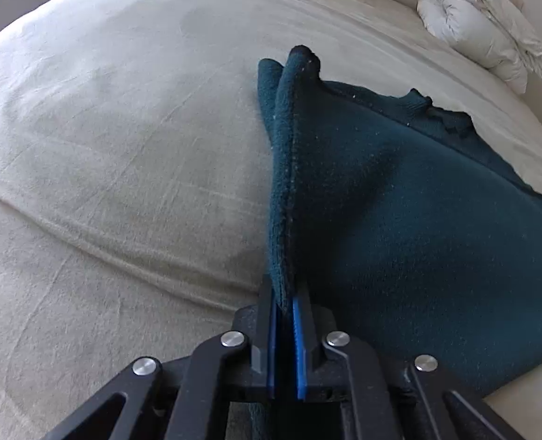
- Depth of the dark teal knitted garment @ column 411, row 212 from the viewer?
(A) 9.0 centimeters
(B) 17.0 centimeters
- (B) 17.0 centimeters
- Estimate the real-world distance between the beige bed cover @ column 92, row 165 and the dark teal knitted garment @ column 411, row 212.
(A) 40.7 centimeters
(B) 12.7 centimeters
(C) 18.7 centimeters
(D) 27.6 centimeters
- (C) 18.7 centimeters
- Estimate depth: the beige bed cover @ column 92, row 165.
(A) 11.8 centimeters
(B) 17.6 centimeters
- (A) 11.8 centimeters
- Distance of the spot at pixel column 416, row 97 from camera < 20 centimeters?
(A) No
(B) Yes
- (A) No
